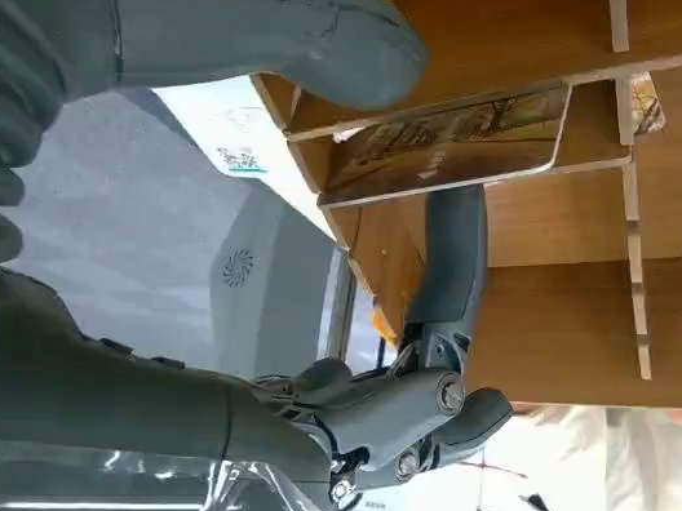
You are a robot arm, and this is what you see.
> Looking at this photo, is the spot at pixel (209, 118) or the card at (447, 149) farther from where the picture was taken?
the spot at pixel (209, 118)
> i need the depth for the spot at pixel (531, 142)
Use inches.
4.5 in
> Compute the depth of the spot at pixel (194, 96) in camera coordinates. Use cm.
27.6 cm
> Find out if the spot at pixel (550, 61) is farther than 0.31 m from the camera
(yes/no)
no
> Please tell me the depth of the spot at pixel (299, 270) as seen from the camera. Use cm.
126.9 cm
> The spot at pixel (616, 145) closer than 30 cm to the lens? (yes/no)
yes
